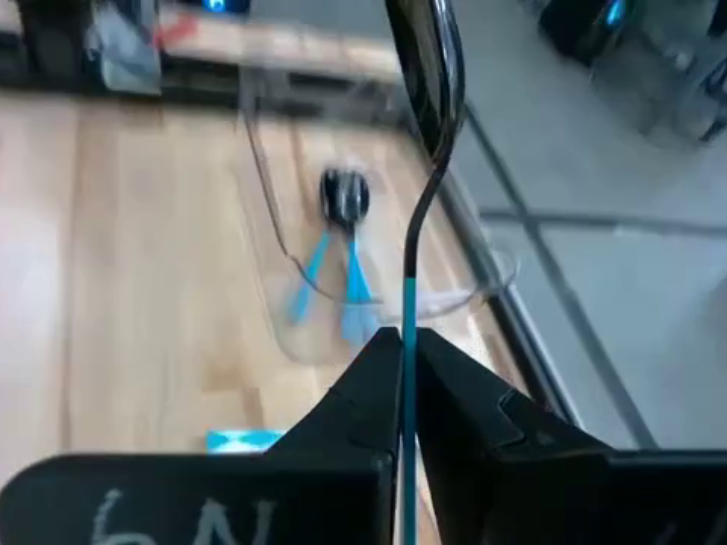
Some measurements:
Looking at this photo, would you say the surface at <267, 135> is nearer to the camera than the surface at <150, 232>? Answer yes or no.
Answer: No
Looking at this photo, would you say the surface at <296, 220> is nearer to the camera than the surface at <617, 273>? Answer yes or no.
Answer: Yes
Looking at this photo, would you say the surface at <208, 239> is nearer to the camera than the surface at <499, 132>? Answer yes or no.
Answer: Yes
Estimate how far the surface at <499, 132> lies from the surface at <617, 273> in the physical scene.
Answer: Around 0.864 m
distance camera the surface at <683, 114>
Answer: Around 3.022 m
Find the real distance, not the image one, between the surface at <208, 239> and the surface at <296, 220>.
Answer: Around 0.083 m
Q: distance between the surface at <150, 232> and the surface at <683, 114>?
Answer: Around 3.540 m
